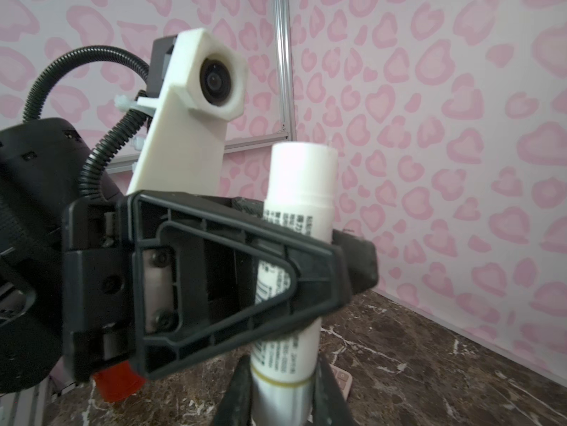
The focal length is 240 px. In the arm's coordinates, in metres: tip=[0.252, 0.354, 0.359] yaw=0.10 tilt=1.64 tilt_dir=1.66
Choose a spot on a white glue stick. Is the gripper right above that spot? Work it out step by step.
White glue stick: pixel (298, 203)
Spot straight below the gripper: (276, 350)
Gap right in the picture ≈ 0.014 m
Gap up in the picture ≈ 0.006 m
Picture right, in the arm's axes = (cos(yaw), sin(yaw)) = (cos(0.10), sin(0.10)) = (0.995, 0.100)
Picture up, in the arm's axes = (-sin(yaw), cos(yaw)) = (-0.100, 0.995)
Move = gap right × picture right + gap up × picture up = 0.014 × (0.995, 0.100) + 0.006 × (-0.100, 0.995) = (0.013, 0.007) m
New position = tip + move = (0.252, 0.354) + (0.013, 0.007) = (0.265, 0.361) m
Length of the move = √(0.013² + 0.007²) = 0.015 m
Lined up (within 0.02 m)? 0.015 < 0.02, so yes
